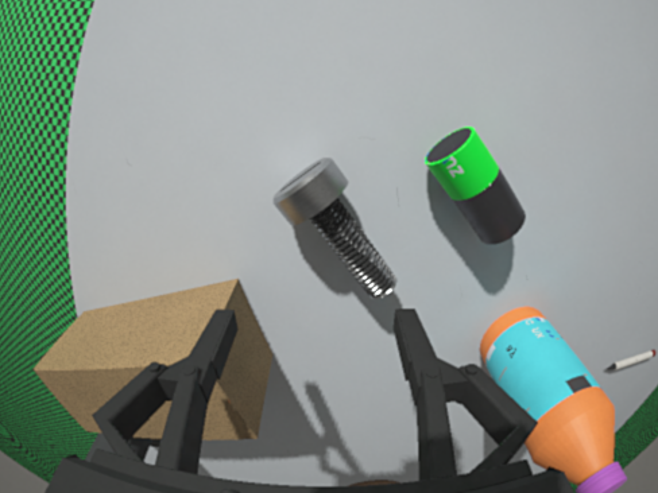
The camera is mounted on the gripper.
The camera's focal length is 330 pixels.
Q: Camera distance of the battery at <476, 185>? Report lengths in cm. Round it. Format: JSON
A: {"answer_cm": 15}
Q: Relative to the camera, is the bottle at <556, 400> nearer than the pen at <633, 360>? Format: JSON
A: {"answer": true}
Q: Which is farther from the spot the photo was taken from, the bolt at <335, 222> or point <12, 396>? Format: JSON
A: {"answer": "point <12, 396>"}
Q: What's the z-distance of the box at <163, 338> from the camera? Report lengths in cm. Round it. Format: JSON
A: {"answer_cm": 16}
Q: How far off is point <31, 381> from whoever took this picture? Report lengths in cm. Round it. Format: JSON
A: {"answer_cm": 122}
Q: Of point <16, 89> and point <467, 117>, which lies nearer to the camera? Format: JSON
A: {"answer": "point <467, 117>"}
